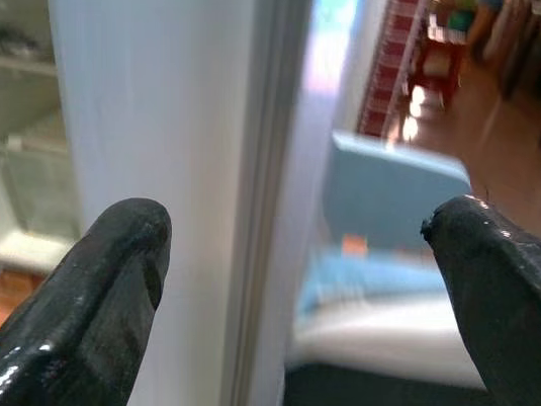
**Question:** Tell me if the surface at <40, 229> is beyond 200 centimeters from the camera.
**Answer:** No

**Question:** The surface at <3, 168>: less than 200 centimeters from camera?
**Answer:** Yes

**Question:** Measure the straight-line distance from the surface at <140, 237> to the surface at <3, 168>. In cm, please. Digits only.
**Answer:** 84.4

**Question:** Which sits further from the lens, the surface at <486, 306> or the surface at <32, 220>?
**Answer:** surface at <32, 220>

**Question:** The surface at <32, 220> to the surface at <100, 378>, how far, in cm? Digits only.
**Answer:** 90.8

